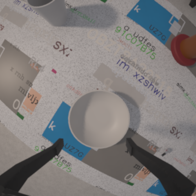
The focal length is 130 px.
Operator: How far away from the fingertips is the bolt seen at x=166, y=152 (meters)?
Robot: 0.272 meters
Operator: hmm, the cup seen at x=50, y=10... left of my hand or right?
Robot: left
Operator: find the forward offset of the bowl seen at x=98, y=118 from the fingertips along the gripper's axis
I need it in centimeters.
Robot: 15.0 centimeters
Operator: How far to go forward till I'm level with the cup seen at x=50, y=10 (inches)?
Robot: 2.3 inches
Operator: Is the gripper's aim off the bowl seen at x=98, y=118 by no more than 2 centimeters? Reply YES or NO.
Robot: YES
